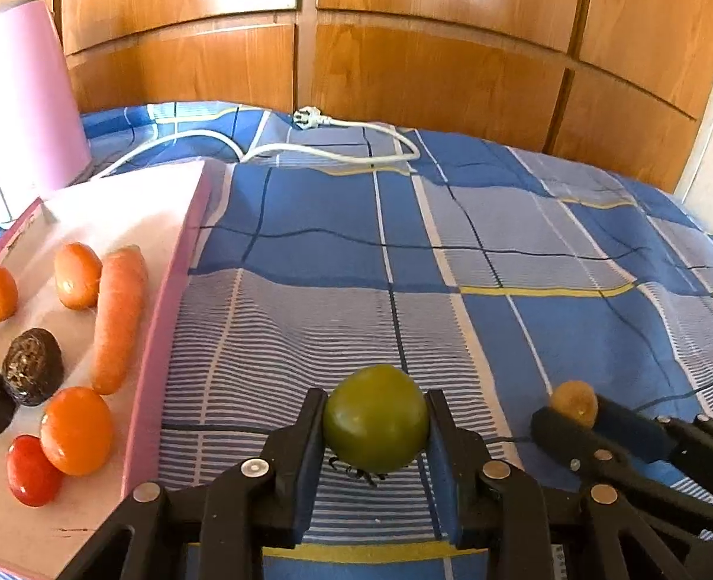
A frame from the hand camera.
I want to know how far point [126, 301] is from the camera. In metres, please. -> 0.158 metres
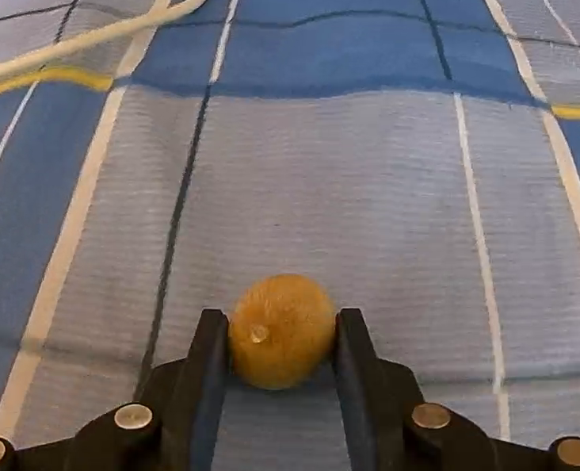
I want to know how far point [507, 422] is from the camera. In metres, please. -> 0.108 metres
